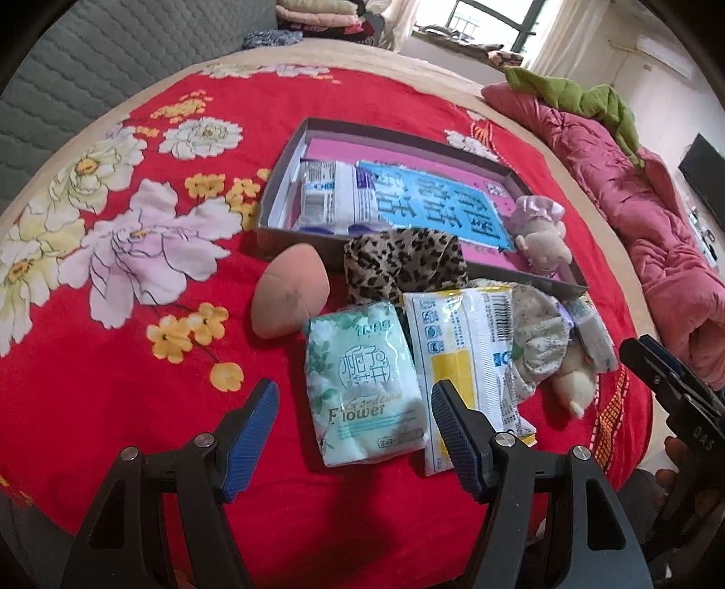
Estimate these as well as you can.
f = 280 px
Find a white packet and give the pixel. (330, 194)
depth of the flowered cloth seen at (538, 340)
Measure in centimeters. That's 15.0 centimeters.
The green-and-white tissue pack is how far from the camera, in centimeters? The depth is 12.6 centimeters.
